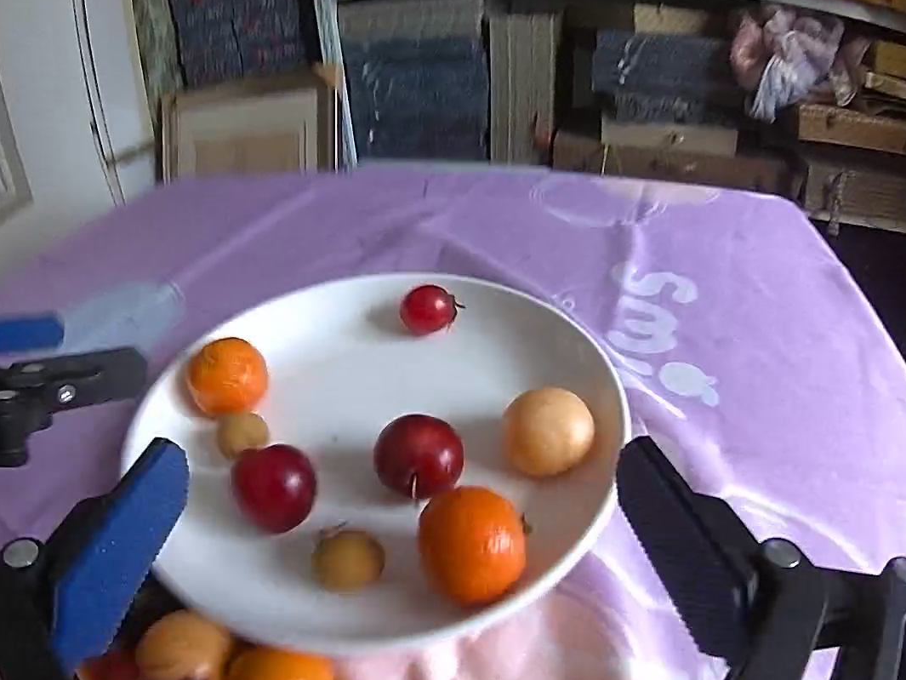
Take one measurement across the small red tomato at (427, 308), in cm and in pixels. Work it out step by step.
True size ≈ 3.8 cm
Edge pixels: (400, 319), (455, 298)
Size in the image = √((455 − 400)² + (319 − 298)²) = 59 px
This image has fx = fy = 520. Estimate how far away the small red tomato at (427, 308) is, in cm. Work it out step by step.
Distance = focal length × true size ÷ size in the image = 520 × 3.8 ÷ 59 = 33.5 cm
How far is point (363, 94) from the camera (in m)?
1.367
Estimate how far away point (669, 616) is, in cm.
16.7
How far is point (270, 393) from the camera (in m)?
0.311
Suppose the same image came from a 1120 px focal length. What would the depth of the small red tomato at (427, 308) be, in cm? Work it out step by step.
Distance = focal length × true size ÷ size in the image = 1120 × 3.8 ÷ 59 = 72.1 cm
